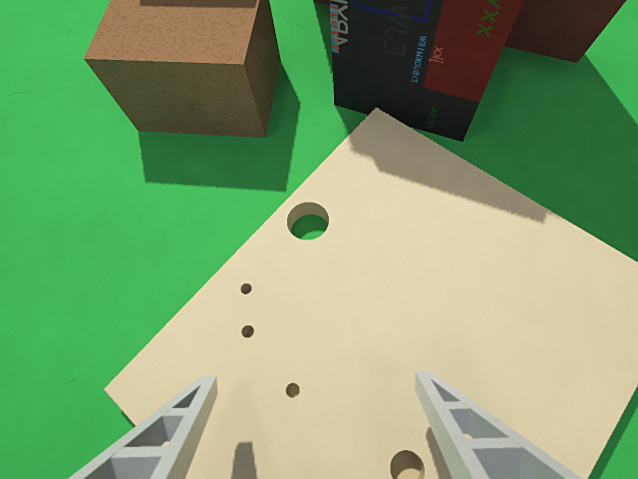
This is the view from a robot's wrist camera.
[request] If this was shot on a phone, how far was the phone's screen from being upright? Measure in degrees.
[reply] About 67°
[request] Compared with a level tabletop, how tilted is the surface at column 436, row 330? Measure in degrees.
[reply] About 0°
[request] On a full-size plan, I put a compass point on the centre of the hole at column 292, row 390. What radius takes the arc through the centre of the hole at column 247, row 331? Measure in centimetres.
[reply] About 3.0cm
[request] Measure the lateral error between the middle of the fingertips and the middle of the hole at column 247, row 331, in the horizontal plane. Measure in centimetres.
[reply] About 3.7cm
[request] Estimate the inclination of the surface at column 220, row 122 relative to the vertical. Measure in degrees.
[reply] About 0°
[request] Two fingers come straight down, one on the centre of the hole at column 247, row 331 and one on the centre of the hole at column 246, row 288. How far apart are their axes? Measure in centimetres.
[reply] About 1.8cm
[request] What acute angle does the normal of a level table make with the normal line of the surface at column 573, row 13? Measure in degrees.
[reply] About 75°
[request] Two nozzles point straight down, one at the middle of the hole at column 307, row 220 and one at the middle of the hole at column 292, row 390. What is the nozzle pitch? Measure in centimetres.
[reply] About 7.3cm
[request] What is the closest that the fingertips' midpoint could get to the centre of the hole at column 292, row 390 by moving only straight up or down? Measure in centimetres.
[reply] About 1.1cm
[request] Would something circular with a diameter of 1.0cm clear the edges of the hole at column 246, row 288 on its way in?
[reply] No
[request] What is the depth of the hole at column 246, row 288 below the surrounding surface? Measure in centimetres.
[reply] About 0.8cm
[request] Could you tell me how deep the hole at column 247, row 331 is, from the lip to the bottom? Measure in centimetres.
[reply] About 0.9cm
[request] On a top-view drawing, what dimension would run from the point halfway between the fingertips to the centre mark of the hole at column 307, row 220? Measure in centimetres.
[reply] About 7.2cm
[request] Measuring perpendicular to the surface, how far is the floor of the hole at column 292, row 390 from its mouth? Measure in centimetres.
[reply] About 0.6cm
